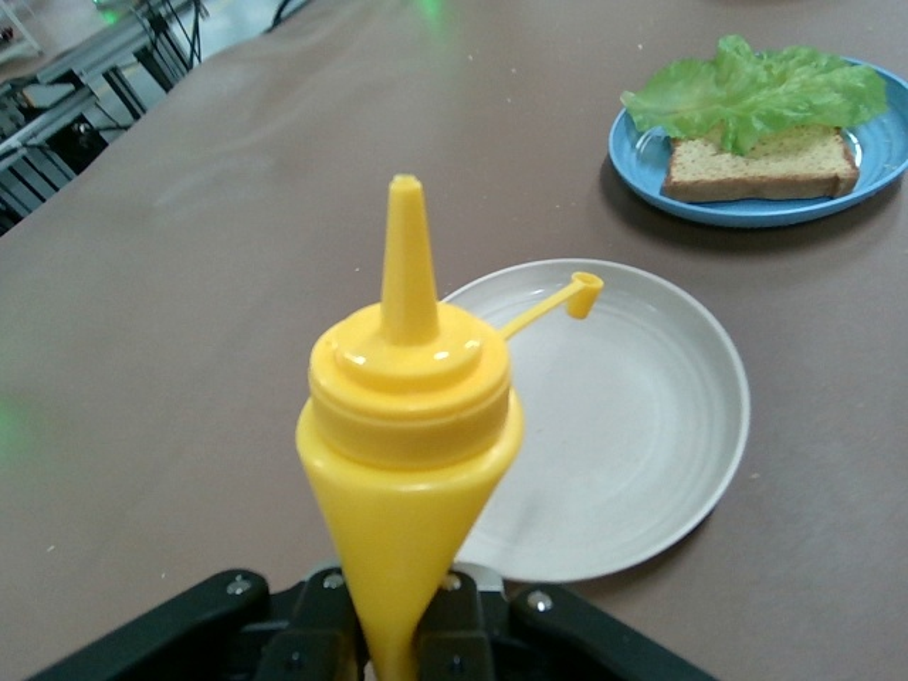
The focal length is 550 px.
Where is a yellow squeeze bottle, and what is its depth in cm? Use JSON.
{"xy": [409, 426], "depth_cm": 8.6}
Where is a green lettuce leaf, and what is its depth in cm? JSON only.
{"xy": [751, 87], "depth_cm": 39.4}
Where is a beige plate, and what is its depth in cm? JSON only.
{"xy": [624, 426], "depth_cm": 29.2}
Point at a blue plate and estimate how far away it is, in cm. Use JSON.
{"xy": [737, 213], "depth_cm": 33.6}
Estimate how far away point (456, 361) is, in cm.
9.0
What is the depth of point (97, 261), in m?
0.56
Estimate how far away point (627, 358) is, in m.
0.32
